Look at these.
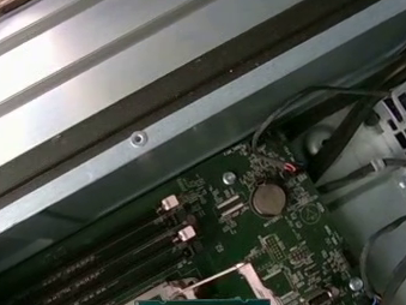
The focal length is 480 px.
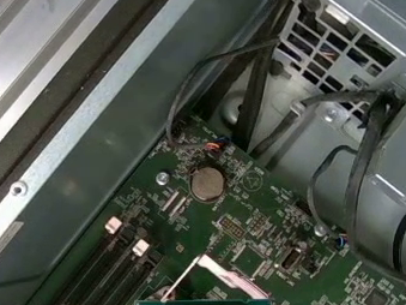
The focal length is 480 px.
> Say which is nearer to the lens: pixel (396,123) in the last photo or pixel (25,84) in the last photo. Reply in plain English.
I'd say pixel (396,123) in the last photo.
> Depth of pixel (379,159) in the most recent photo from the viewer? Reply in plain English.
Looks like 8.4 inches.
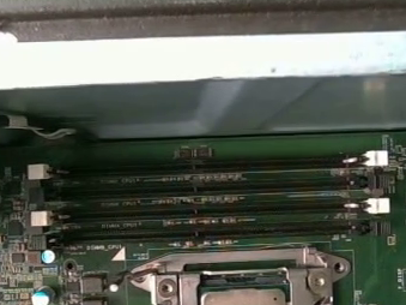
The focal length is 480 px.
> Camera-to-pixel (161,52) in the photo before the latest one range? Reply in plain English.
7.6 inches.
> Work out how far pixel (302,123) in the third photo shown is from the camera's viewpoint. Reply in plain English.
Roughly 7.9 inches from the viewpoint.
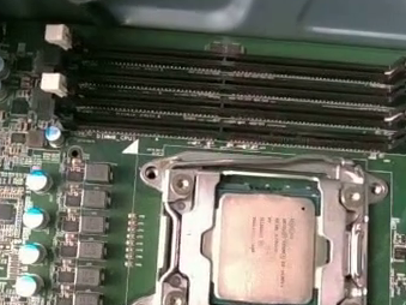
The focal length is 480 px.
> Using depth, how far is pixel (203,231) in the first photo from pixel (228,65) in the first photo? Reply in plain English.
I'd say 6.2 inches.
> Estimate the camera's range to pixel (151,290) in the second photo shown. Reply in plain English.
Looks like 10.9 inches.
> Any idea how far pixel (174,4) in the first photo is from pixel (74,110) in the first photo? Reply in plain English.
Somewhere around 3.9 inches.
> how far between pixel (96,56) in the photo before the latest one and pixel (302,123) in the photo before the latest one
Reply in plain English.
Approximately 5.5 inches.
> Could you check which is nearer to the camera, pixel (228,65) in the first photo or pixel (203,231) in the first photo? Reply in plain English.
Pixel (228,65) in the first photo is nearer the lens.
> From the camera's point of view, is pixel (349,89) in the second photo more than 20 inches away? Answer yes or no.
No.
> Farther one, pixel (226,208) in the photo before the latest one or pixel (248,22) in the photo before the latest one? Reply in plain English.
Pixel (226,208) in the photo before the latest one, I'd say.
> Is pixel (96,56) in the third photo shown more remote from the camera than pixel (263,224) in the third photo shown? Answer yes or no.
No.
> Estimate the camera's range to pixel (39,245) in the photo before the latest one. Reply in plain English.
Its depth is about 7.8 inches.
